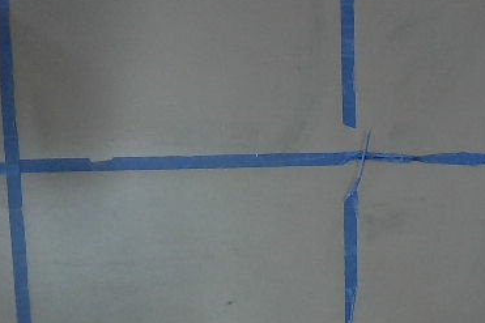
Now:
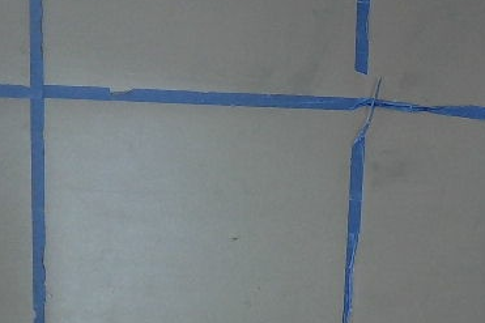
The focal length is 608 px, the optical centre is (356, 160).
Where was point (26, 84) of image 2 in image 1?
[1, 160]
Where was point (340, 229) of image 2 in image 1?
[337, 285]
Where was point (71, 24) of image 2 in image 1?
[44, 95]
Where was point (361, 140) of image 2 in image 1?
[353, 194]
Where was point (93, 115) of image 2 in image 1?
[74, 187]
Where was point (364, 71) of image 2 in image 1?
[352, 124]
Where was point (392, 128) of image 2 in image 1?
[384, 180]
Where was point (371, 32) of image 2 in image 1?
[358, 85]
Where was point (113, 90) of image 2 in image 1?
[93, 161]
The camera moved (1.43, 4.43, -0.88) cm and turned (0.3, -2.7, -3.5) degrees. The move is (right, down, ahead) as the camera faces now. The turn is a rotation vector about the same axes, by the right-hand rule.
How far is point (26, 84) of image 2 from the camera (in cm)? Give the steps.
Match in image 1: (1, 160)
Lens distortion: small
Corrected for the turn = (1, 160) rotated by (-0.3, 2.7, 3.5) degrees = (39, 143)
Parallax in y = 143 - 84 = 59 px
Pixels from centre = 143 - 160 = -17 px
Depth = (focal length * move down - pixels from centre * move ahead) / parallax = (608 * 4.43 - (-17) * (-0.88)) / 59 = (2693.44 - 14.96) / 59 = 2678.48 / 59 = 45.4 cm
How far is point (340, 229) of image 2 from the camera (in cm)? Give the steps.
Match in image 1: (337, 285)
Lens distortion: small
Corrected for the turn = (337, 285) rotated by (-0.3, 2.7, 3.5) degrees = (358, 288)
Parallax in y = 288 - 229 = 59 px
Pixels from centre = 288 - 160 = 128 px
Depth = (focal length * move down - pixels from centre * move ahead) / parallax = (608 * 4.43 - 128 * (-0.88)) / 59 = (2693.44 - (-112.64)) / 59 = 2806.08 / 59 = 47.6 cm
